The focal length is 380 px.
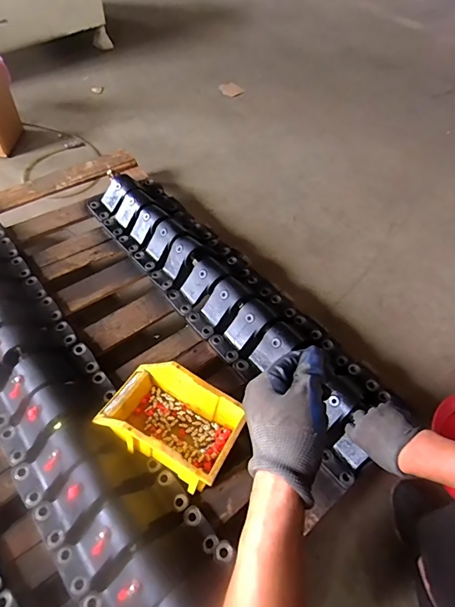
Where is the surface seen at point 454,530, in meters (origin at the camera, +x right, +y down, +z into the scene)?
(0.391, 0.392, 0.661)

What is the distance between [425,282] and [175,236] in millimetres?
770

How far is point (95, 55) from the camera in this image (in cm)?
200.5

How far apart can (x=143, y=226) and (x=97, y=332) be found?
0.33 m

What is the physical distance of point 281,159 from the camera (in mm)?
1630

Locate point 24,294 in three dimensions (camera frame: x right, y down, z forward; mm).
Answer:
(-486, -22, 919)

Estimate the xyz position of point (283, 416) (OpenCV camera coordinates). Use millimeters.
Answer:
(49, 99, 334)

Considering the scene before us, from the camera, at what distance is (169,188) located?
1.40 meters

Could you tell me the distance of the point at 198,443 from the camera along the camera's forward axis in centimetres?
74.9

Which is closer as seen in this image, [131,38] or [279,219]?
[279,219]

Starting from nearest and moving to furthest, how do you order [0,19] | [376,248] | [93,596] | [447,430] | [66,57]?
[93,596] → [447,430] → [376,248] → [0,19] → [66,57]

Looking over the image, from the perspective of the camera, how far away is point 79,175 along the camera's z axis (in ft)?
3.98

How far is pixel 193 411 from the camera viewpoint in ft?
2.58

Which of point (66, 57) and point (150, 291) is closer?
point (150, 291)

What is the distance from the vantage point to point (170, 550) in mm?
611

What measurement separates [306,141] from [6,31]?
1.38 meters

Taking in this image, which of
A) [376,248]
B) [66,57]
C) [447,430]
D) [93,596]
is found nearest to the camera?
[93,596]

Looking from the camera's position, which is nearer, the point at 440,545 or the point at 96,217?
the point at 440,545

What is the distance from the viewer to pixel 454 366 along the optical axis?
1.04 metres

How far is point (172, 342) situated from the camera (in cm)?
90.0

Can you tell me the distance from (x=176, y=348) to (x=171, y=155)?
1015 millimetres

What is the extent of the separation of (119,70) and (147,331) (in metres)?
1.51

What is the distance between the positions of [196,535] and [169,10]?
218.9cm
